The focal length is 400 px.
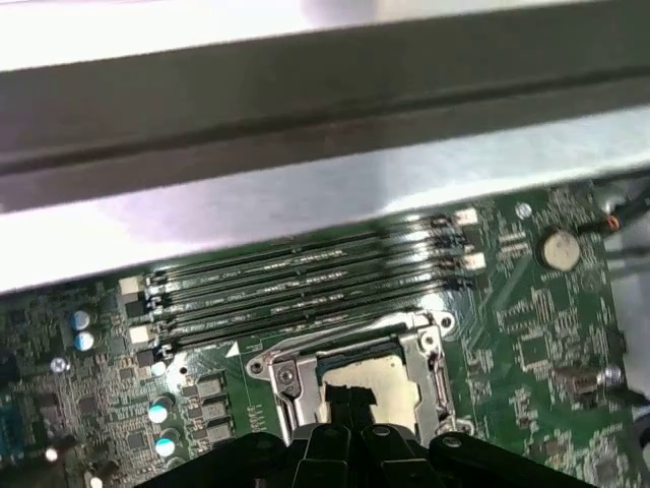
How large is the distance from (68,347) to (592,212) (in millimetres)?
267

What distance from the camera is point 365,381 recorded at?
0.617ft

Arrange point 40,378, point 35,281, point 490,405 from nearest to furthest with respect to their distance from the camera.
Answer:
point 35,281
point 40,378
point 490,405

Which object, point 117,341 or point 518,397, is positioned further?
point 518,397

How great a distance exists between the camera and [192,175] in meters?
0.038

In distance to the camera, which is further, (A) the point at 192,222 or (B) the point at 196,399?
(B) the point at 196,399

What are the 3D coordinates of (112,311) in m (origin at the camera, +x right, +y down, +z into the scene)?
(-0.095, 0.028, 0.179)

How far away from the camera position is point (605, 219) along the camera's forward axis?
0.194 metres

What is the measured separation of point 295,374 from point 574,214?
16.7 centimetres

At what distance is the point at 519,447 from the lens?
20.9cm

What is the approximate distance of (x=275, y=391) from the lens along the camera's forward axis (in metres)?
0.184

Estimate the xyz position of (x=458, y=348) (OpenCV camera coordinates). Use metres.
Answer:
(0.068, 0.050, 0.203)

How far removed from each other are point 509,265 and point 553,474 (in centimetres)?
13.2

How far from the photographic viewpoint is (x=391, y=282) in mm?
196

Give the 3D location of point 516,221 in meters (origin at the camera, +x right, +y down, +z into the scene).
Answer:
(0.100, -0.015, 0.207)

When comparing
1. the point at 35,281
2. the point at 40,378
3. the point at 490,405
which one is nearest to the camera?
the point at 35,281

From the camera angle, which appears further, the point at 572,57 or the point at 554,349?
the point at 554,349

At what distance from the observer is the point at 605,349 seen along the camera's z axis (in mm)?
216

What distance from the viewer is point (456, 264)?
192mm

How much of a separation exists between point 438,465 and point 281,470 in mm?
40

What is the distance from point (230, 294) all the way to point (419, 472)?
0.385ft

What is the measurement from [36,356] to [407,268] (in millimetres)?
173

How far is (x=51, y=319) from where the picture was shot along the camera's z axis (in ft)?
0.576
